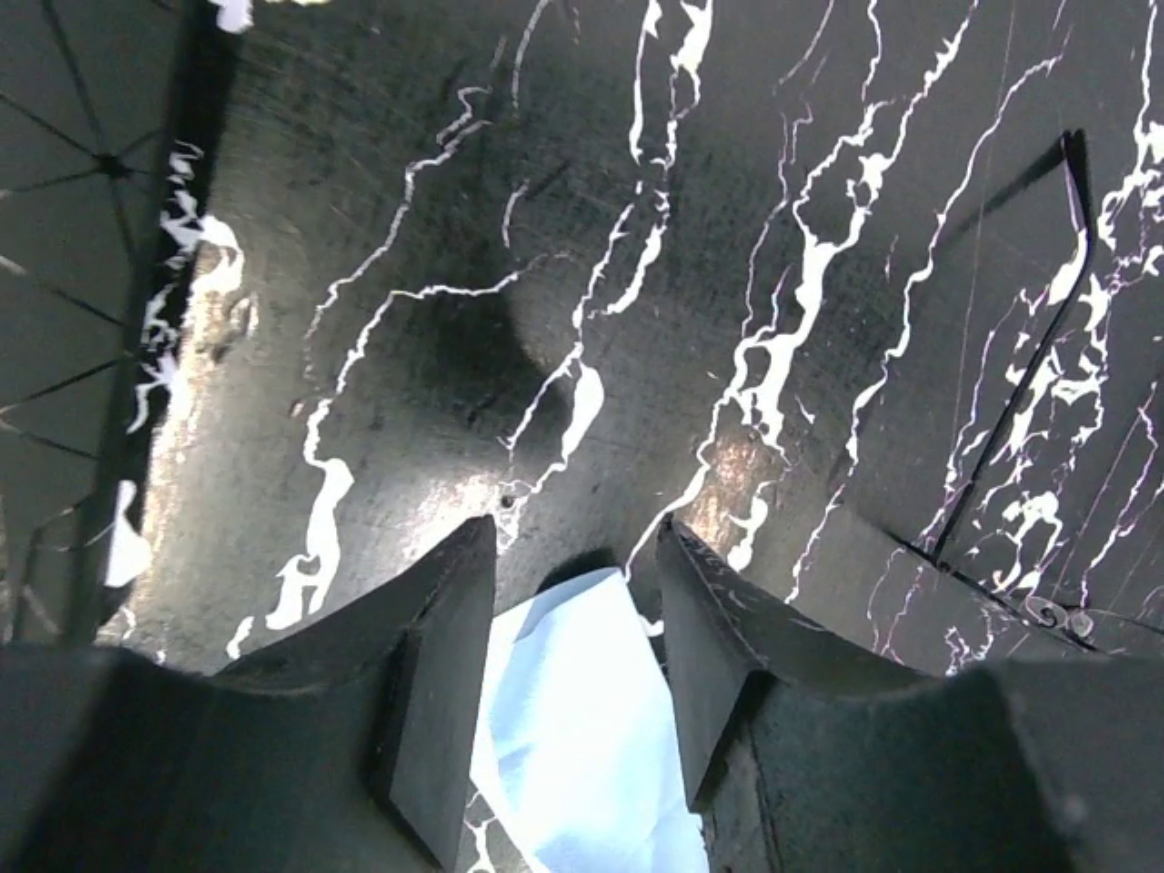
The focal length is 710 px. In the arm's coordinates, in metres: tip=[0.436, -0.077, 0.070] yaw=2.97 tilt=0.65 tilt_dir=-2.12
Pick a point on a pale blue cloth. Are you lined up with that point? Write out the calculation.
Pale blue cloth: pixel (575, 750)
Where the gripper would land if it went straight down: (522, 460)
Gap right in the picture ≈ 0.016 m
Gap up in the picture ≈ -0.097 m
Picture right, in the arm's axes = (cos(yaw), sin(yaw)) = (cos(2.97), sin(2.97)) = (-0.985, 0.171)
Picture up, in the arm's axes = (-sin(yaw), cos(yaw)) = (-0.171, -0.985)
Move = gap right * picture right + gap up * picture up = 0.016 * (-0.985, 0.171) + (-0.097) * (-0.171, -0.985) = (0.001, 0.098) m
Target = tip + move = (0.436, -0.077) + (0.001, 0.098) = (0.437, 0.021) m
Length of the move = sqrt(0.001^2 + 0.098^2) = 0.098 m
Lined up (within 0.02 m)? 0.098 >= 0.02, so no
